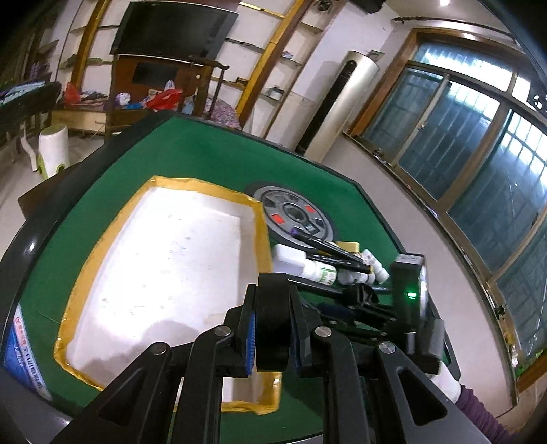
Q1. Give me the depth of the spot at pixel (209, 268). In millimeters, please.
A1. I'd say 248 mm.

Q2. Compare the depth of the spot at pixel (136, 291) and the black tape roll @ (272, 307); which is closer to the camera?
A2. The black tape roll @ (272, 307) is in front.

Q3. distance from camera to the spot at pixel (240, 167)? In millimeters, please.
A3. 495 mm or so.

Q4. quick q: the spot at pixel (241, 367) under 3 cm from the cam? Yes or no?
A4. No

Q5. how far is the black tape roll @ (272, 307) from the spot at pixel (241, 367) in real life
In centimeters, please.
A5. My estimate is 3.5 cm.

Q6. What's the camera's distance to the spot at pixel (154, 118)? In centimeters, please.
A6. The spot at pixel (154, 118) sits about 51.0 cm away.

